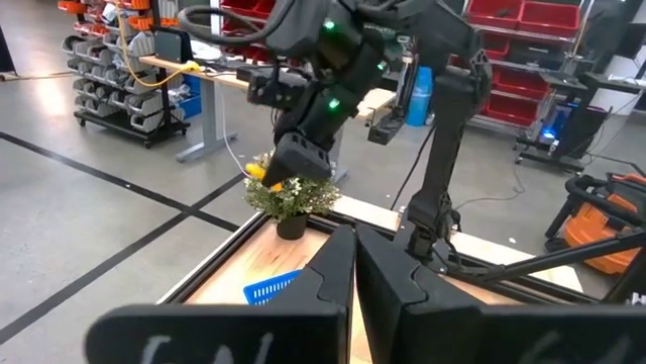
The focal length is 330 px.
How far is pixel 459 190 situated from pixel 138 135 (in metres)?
2.954

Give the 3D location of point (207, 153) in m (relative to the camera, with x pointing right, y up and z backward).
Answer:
(-1.099, 0.295, -3.035)

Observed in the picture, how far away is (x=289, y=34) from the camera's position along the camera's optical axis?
290 mm

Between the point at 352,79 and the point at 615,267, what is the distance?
245.0 cm

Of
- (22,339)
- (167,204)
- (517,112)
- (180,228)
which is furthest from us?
(517,112)

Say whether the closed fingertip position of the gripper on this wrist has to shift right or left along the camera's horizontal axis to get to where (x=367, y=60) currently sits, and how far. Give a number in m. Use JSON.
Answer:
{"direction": "right", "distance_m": 0.032}

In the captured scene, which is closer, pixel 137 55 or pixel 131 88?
pixel 137 55

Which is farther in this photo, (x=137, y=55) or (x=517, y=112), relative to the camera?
(x=517, y=112)

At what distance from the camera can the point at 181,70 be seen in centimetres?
234.9

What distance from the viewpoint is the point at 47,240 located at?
1.840 m

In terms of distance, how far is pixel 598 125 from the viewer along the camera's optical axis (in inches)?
133.72

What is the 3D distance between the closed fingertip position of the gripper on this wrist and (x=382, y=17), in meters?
0.266

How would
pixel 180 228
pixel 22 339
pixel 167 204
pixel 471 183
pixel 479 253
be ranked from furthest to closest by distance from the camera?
1. pixel 471 183
2. pixel 167 204
3. pixel 180 228
4. pixel 22 339
5. pixel 479 253

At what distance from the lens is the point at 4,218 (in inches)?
76.32

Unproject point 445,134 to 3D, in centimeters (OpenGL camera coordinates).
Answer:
(20.9, 8.7, -56.7)

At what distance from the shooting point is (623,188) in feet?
6.639

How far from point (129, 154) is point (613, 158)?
4.960 metres

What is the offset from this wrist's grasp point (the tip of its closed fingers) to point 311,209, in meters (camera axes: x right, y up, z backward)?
(-0.039, -0.031, -0.549)

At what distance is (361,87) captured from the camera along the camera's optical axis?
341 millimetres

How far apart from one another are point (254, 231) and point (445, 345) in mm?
747

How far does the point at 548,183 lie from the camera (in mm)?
3290

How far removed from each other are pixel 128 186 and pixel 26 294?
3.304 feet

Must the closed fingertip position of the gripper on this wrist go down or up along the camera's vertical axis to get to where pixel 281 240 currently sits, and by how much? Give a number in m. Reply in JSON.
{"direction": "down", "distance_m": 0.108}

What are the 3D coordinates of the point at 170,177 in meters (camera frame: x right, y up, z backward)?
(-1.237, 0.059, -2.588)

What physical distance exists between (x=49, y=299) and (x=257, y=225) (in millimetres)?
1427

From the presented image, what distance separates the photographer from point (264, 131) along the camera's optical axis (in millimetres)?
3602
